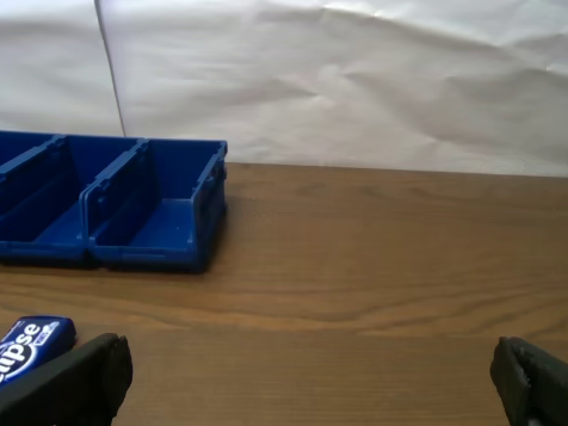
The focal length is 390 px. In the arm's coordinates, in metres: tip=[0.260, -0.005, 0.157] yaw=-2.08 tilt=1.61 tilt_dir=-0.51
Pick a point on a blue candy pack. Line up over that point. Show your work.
Blue candy pack: at (39, 338)
Spot straight below the gripper: below the image
Offset right in the image ≈ -0.187 m
Offset up in the image ≈ 0.096 m
Image right, in the arm's axes = (cos(yaw), sin(yaw)) = (cos(-2.08), sin(-2.08)) = (-0.487, -0.873)
Image up, in the arm's axes = (-sin(yaw), cos(yaw)) = (0.873, -0.487)
Move = offset right × image right + offset up × image up = -0.187 × (-0.487, -0.873) + 0.096 × (0.873, -0.487) = (0.175, 0.116) m
Target = tip + move = (0.260, -0.005) + (0.175, 0.116) = (0.435, 0.111) m
Distance to move = √(0.175² + 0.116²) = 0.210 m
Lined up already (within 0.02 m)? 0.210 ≥ 0.02, so no
